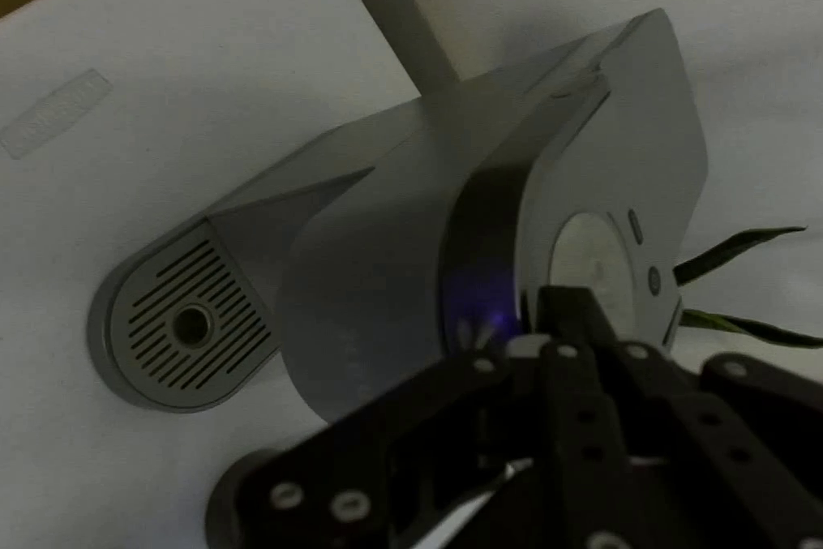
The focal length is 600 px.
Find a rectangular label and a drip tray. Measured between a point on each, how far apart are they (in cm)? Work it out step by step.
Rectangular label: at (54, 114), depth ≈ 35.4 cm
Drip tray: at (165, 321), depth ≈ 37.3 cm
Gap across the image ≈ 13.7 cm
Depth gap = 37.3 - 35.4 = 1.9 cm
Total distance = √(gap across the image² + depth gap²) = √(13.7² + 1.9²) = 13.8 cm
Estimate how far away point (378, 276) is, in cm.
20.2
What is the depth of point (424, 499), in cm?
10.6
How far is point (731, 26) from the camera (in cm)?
63.5
